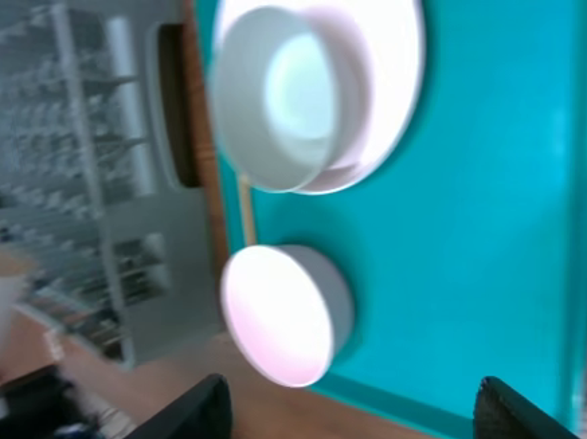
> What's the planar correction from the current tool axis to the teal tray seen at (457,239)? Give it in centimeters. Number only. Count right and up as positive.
[7.0, -5.0]
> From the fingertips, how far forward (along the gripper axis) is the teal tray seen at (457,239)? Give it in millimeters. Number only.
194
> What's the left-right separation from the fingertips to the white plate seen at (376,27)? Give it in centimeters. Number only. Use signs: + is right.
1.5
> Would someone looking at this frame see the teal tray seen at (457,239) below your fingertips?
no
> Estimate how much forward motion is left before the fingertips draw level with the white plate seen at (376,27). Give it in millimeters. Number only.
237
